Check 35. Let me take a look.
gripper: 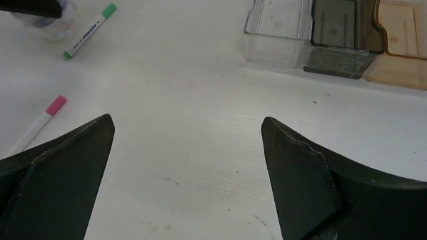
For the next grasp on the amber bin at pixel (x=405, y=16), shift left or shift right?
right

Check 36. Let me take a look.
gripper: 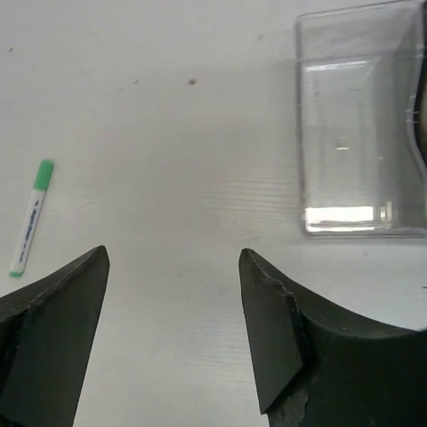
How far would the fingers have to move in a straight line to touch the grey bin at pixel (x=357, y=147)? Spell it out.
twenty-two centimetres

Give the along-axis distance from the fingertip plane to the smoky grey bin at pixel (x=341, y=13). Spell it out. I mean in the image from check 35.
twenty-eight centimetres

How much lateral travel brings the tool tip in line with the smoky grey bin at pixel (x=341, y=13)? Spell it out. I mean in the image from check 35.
twenty-two centimetres to the right

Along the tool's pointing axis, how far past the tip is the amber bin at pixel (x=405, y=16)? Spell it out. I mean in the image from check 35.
twenty-six centimetres

